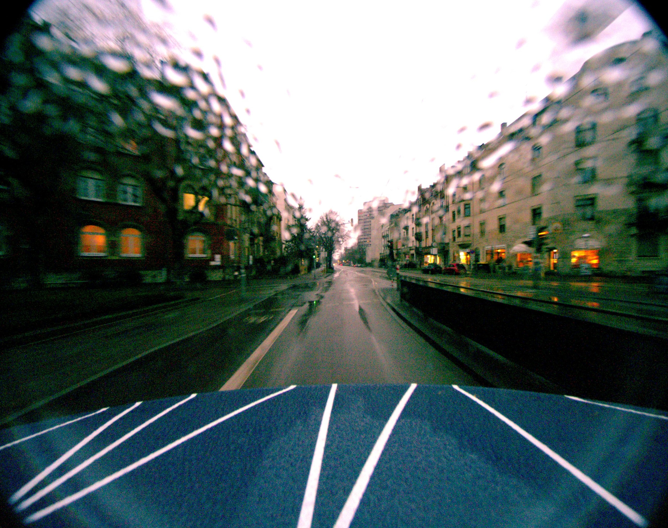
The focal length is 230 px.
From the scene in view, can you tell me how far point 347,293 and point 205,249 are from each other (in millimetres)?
15031

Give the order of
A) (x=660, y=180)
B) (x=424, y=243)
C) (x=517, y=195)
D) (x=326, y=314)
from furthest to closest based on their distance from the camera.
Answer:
(x=424, y=243) → (x=517, y=195) → (x=660, y=180) → (x=326, y=314)

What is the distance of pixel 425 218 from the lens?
178 ft

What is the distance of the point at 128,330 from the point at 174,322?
1.14 metres

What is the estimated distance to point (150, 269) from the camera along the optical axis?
18.7 metres

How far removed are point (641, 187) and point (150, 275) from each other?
41137mm

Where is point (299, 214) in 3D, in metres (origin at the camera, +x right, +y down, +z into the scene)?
(-5.95, -8.73, 39.21)

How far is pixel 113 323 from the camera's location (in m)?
6.24

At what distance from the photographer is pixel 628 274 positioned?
20133 millimetres

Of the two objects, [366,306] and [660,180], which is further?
[660,180]

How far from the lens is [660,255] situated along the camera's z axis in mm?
19237

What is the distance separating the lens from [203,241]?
69.2 feet

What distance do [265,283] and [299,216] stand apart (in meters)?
21.7

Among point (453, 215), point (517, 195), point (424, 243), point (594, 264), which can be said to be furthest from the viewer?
point (424, 243)

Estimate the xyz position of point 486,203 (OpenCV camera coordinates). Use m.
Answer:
(21.32, -8.88, 33.06)

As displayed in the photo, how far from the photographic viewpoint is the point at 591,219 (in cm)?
2128

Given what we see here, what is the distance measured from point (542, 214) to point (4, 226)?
42.5 m

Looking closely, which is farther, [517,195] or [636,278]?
[517,195]

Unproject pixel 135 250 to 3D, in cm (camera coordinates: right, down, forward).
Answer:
(-1569, -122, 1843)

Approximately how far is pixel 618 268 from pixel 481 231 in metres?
15.3

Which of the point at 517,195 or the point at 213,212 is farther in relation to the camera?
the point at 517,195

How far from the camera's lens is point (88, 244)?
55.3ft

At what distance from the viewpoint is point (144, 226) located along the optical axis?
18503 millimetres
